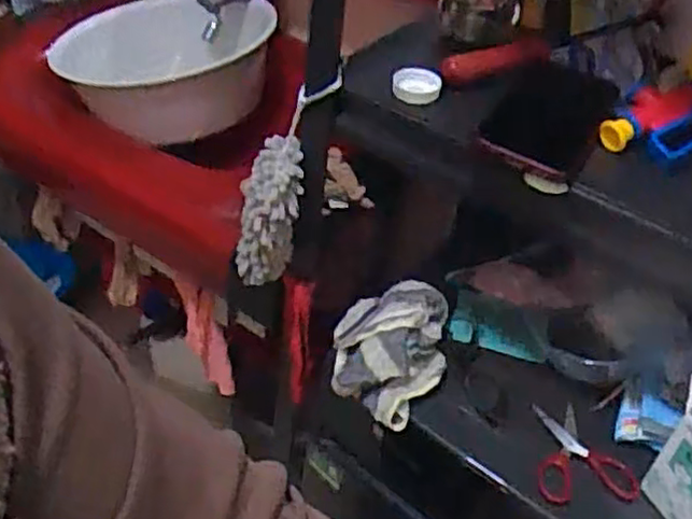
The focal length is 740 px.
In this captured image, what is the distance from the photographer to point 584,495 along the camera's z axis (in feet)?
2.131

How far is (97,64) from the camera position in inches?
43.30

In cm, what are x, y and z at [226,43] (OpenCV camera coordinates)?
(-17.3, -31.3, 107.0)

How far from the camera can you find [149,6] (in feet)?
3.669

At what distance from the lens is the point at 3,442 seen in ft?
0.782

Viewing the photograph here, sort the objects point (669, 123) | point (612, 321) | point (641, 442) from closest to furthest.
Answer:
point (669, 123) < point (641, 442) < point (612, 321)

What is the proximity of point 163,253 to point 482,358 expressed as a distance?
440 mm

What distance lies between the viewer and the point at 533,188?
0.542 m

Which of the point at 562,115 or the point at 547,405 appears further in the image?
the point at 547,405

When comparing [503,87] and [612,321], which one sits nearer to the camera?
[503,87]

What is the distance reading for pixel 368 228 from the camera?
103.0cm

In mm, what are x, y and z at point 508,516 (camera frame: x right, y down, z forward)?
(140, 222, 646)

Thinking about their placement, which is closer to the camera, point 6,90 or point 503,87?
point 503,87

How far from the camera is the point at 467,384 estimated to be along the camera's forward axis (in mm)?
694

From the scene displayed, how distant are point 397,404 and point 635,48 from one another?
396mm

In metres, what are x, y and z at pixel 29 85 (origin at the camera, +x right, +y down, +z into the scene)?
(-0.452, -0.248, 1.048)

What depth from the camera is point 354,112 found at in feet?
2.010

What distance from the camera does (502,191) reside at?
564mm

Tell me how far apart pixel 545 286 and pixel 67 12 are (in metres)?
0.901

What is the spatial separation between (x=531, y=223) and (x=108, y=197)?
57.7cm

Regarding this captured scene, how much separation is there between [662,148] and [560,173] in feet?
0.334

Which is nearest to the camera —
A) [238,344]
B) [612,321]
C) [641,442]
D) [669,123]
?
[669,123]

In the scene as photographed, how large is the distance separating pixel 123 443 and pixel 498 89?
432 mm
